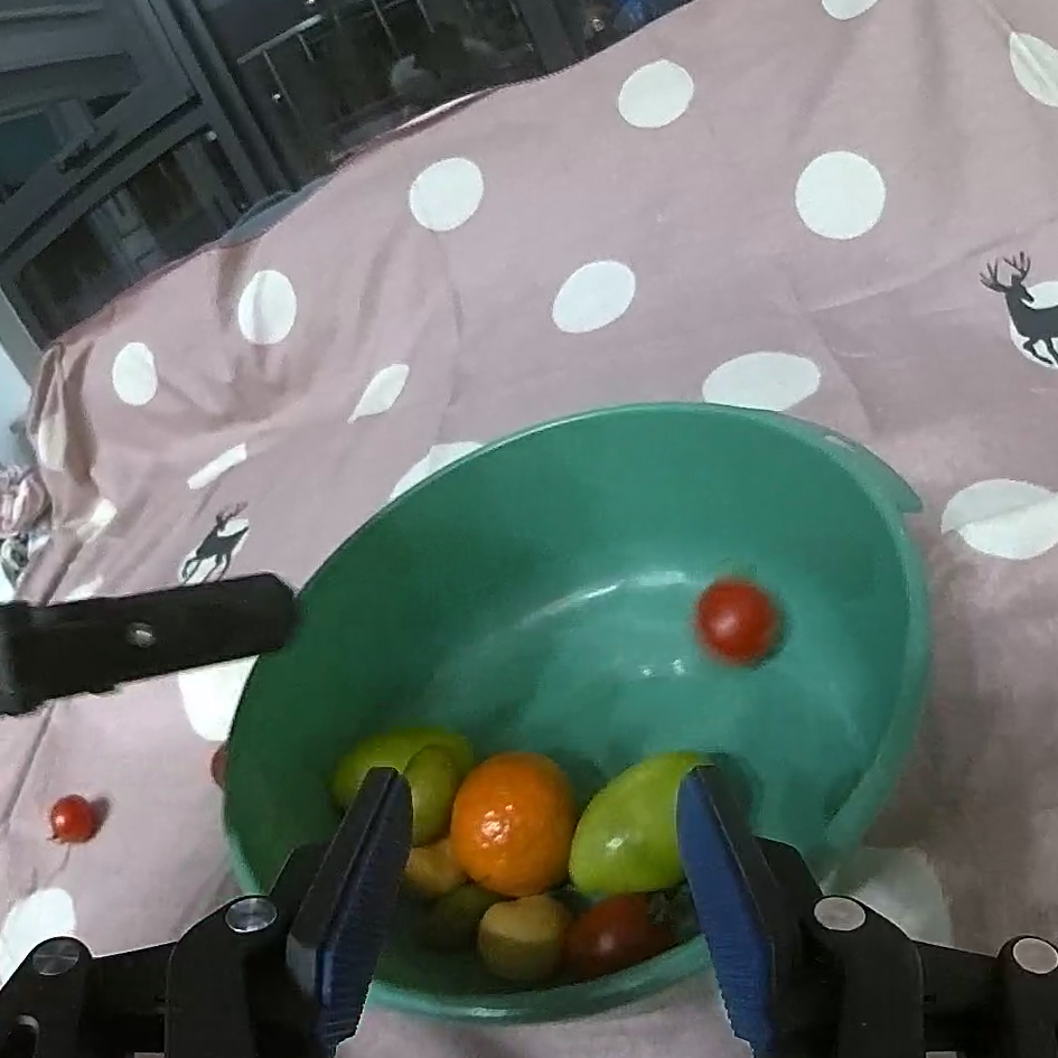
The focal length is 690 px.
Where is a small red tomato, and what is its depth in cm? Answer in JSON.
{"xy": [736, 620], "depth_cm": 22.8}
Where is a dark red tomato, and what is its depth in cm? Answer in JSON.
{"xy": [609, 933], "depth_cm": 16.9}
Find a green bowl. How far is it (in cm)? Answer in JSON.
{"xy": [901, 556], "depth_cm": 14.7}
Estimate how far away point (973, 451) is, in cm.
27.2
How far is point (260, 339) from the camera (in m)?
0.588
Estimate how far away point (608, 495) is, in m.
0.261
